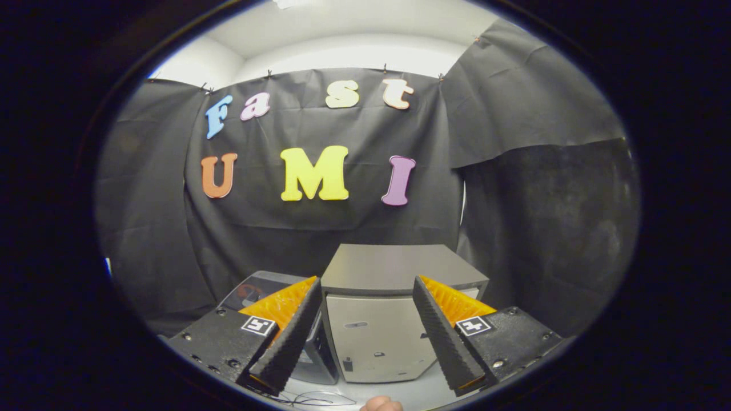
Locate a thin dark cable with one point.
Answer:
(311, 396)

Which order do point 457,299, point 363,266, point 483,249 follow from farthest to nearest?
point 483,249 > point 363,266 > point 457,299

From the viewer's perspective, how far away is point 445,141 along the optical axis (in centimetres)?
75.1

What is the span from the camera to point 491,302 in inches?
21.92

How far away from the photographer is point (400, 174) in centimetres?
73.3

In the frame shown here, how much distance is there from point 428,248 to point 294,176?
58.0cm

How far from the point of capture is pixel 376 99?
699mm

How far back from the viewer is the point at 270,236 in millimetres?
699

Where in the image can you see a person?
[381,404]

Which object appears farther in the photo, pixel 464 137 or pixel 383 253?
pixel 464 137

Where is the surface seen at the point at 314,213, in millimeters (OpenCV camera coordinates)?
(-221, 24, 706)

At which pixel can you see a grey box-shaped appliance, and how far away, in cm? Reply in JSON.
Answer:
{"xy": [394, 268], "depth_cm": 39.9}

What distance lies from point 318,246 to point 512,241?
77.8cm

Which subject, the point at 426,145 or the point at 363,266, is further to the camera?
the point at 426,145

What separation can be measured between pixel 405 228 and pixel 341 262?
397 mm

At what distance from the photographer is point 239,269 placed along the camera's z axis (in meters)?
0.692

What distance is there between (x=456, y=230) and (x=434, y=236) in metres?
0.110

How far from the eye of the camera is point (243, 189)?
673 mm

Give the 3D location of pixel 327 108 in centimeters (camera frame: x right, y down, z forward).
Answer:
(-19.3, -50.9, 69.2)

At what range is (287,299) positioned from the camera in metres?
0.100
